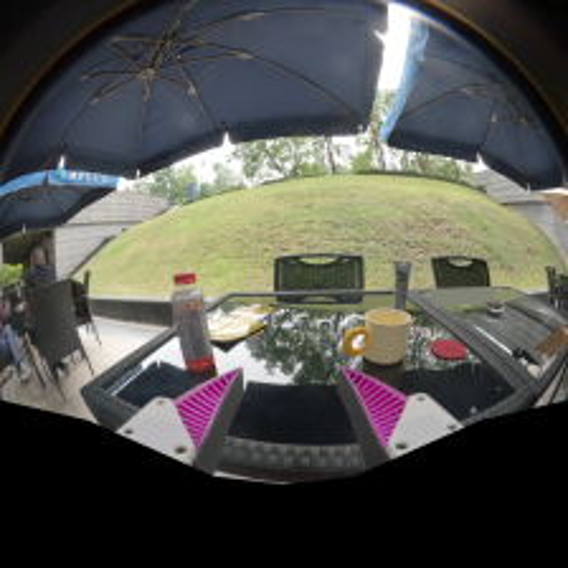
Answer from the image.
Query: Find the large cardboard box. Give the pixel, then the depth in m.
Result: I can't see the large cardboard box here.
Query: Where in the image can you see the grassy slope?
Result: (x=330, y=224)
